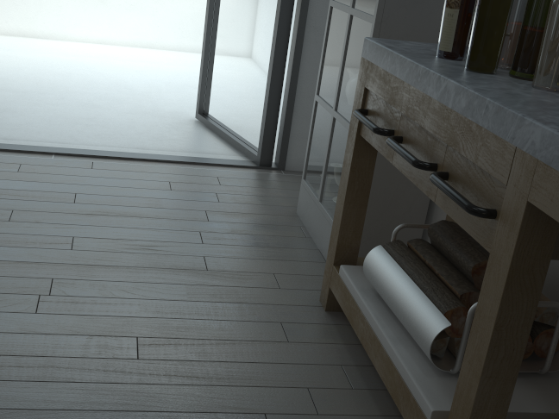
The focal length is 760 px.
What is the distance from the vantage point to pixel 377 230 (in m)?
3.10

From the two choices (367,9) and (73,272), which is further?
(367,9)

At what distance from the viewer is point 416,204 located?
10.2 ft

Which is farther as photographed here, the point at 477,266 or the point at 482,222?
the point at 477,266

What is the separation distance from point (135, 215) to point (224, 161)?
1020 mm

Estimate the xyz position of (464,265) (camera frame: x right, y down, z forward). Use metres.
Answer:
(0.51, 0.16, 2.18)

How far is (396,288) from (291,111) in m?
2.18

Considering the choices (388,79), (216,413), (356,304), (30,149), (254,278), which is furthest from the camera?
(30,149)

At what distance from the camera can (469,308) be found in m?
2.10

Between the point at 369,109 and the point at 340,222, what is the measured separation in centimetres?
42

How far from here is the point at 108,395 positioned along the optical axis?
2089 mm

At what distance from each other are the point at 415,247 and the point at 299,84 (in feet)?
6.62

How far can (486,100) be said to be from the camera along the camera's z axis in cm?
170

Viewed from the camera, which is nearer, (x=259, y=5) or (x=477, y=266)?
(x=477, y=266)

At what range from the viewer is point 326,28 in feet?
11.1

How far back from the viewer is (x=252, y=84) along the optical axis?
21.5 meters

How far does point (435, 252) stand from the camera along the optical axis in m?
2.32

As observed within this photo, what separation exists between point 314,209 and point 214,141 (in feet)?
4.89

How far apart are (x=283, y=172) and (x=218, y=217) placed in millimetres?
889

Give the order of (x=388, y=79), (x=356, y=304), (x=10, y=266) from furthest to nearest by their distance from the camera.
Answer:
1. (x=10, y=266)
2. (x=356, y=304)
3. (x=388, y=79)

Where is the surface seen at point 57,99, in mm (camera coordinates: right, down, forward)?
(-1548, -768, 5234)

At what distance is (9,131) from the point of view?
4350 millimetres

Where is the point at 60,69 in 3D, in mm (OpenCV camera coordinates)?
(-1814, -1164, 6232)
